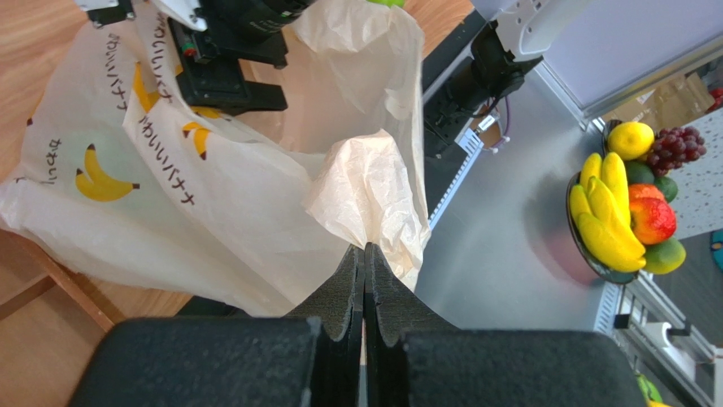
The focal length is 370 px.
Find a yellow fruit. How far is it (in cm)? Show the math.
Position in the image: (631, 137)
Edges: (615, 127), (647, 151)
Apparent span = √((647 - 615)² + (151 - 127)²) = 40 px
Physical span ≈ 7.5 cm
Distance from the camera = focal length × physical span / apparent span = 370 × 7.5 / 40 = 69.4 cm
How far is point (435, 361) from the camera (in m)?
0.032
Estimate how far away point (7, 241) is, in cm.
28.9
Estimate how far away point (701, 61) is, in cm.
63.4
